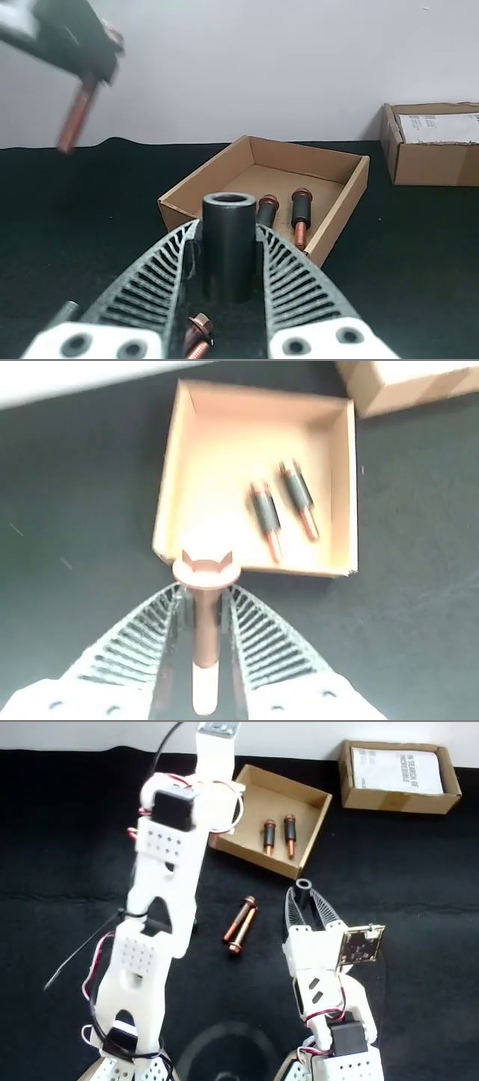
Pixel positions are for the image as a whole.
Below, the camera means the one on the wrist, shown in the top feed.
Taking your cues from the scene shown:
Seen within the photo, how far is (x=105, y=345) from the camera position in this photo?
71 mm

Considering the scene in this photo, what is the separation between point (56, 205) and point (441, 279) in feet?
1.410

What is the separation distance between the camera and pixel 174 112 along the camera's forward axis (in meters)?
0.504

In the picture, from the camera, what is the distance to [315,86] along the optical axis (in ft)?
1.456

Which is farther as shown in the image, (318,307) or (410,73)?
(410,73)

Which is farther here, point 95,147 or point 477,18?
point 95,147

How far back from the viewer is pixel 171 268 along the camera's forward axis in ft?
0.337

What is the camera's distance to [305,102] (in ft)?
1.503

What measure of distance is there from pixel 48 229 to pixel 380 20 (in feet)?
1.486

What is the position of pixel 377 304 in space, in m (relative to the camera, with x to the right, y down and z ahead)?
(0.102, 0.095, 0.251)

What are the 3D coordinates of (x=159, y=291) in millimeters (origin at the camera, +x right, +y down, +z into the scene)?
(-21, 32, 93)

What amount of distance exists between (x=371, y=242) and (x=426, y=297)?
6.4cm

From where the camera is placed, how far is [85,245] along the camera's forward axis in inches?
14.33

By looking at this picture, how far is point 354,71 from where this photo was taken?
0.425 metres

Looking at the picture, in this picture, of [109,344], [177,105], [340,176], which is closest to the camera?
[109,344]

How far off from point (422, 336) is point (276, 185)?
210 mm

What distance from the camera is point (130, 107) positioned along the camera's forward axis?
513 millimetres
